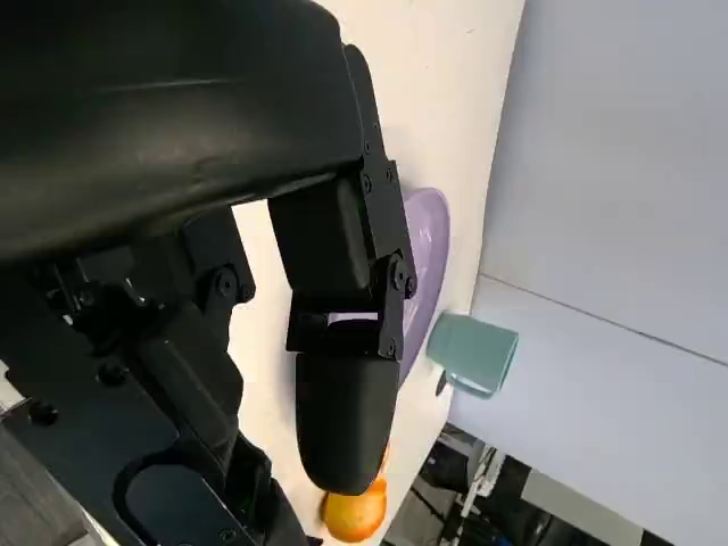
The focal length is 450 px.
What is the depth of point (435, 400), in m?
0.73
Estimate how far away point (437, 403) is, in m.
0.76
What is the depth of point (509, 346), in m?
0.52
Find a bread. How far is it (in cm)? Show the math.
Pixel: (355, 515)
Edges: (324, 525), (386, 499)
Span in the image = sqrt((386 - 324)**2 + (525 - 499)**2) = 67 px
Actual span ~ 6.1 cm
Distance from the camera = focal length * actual span / span in the image = 450 * 6.1 / 67 = 41.0 cm
